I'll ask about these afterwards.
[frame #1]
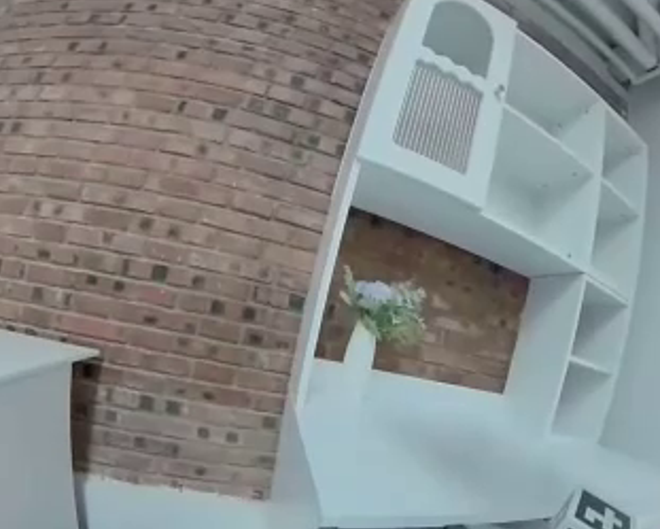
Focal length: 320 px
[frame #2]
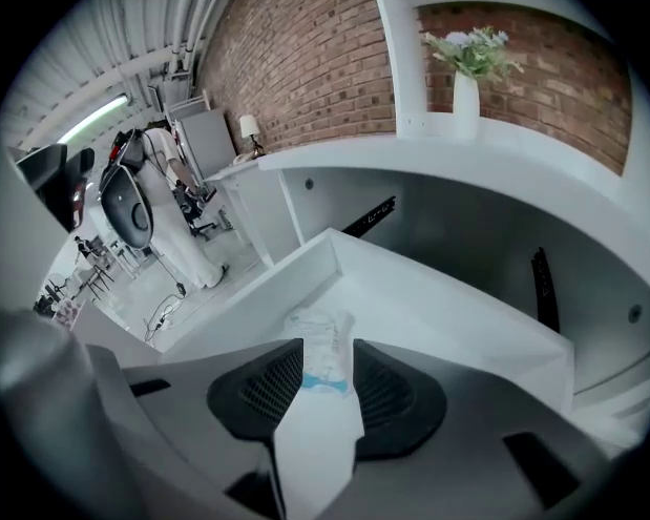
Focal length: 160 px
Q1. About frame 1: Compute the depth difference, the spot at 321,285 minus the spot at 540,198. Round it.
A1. Approx. -16 inches.

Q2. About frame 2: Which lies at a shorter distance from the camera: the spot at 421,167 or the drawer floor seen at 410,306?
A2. The spot at 421,167.

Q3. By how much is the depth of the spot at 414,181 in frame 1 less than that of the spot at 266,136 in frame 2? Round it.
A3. 18 inches.

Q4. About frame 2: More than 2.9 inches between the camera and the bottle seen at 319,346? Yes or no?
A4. Yes.

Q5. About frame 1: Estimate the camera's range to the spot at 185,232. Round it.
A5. Approx. 35 inches.

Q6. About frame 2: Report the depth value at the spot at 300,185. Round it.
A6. Approx. 8 inches.

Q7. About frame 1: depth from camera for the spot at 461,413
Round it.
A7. Approx. 32 inches.

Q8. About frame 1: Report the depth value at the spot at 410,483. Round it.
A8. Approx. 13 inches.

